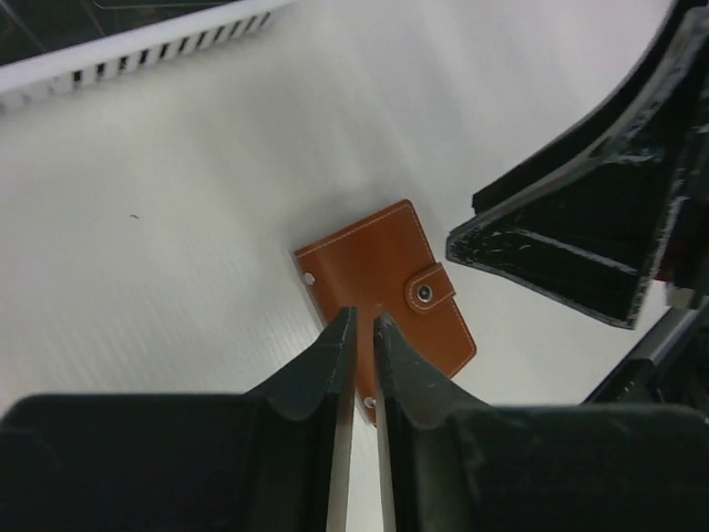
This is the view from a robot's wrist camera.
Work out how far the point at (533, 100) is from the camera's viewpoint. Answer in cm. Round it. Just the number. 35
Work out how far the point at (434, 36) is from the camera's viewpoint. Answer in cm. Round it. Just the number. 30
Work out how far the point at (173, 376) is from the camera's viewpoint. Answer in cm. Round it. Just the number. 19
